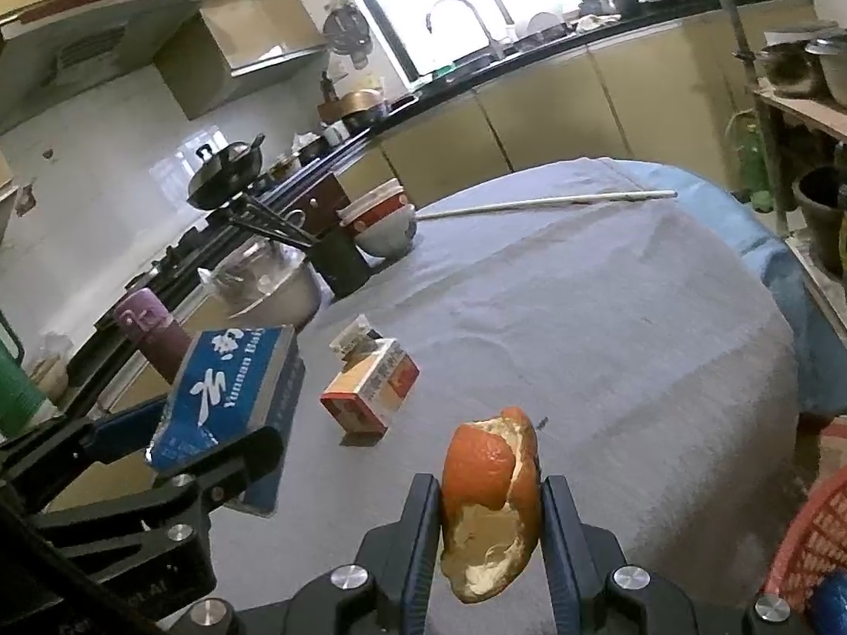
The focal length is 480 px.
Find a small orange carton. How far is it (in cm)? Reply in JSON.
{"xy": [362, 398], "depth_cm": 39.8}
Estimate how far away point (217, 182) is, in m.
1.245
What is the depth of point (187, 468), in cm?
12.9
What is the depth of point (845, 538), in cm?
25.8
